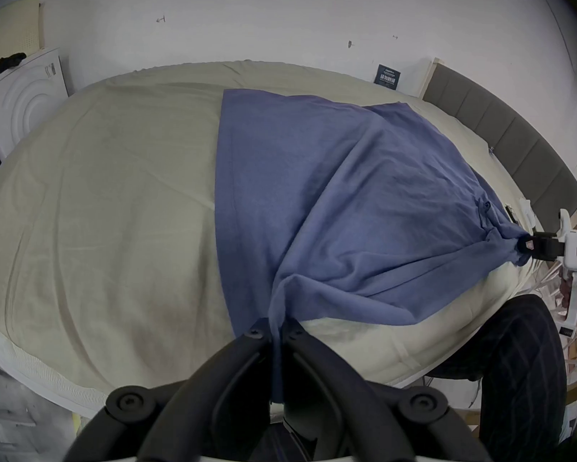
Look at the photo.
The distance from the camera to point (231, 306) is 0.144 meters.
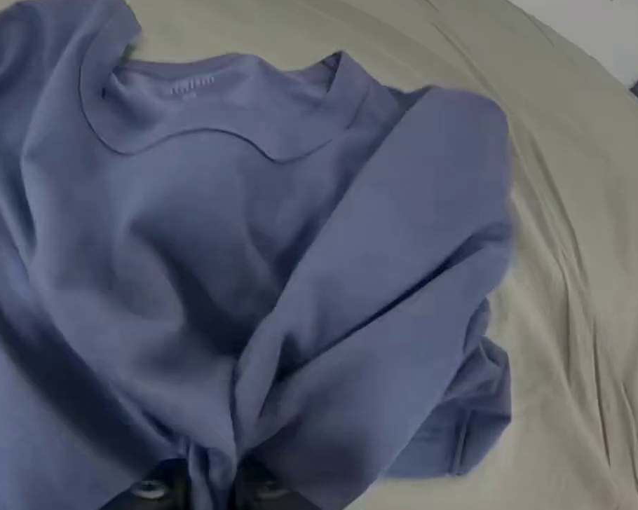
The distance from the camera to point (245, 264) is 0.153 meters.
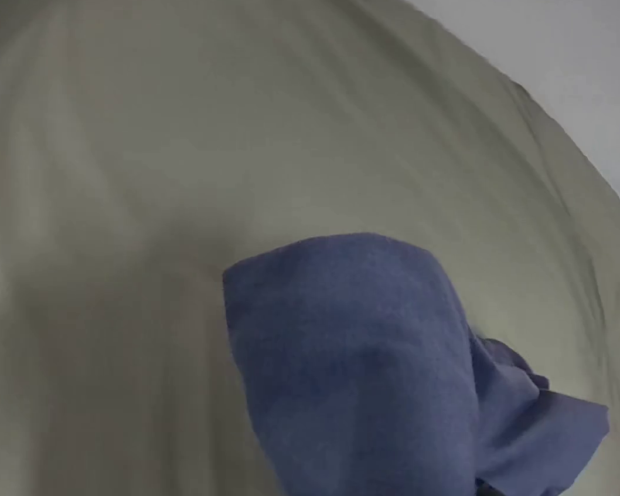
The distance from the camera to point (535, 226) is 0.308 meters.
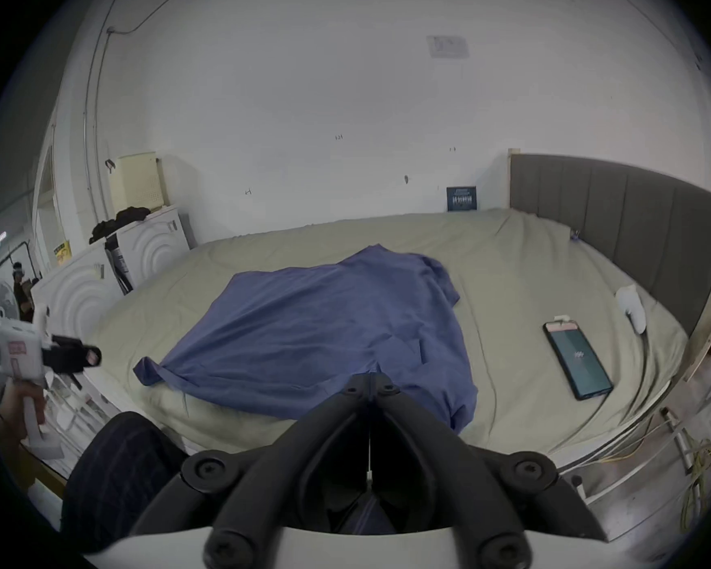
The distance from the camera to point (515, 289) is 0.426 meters.
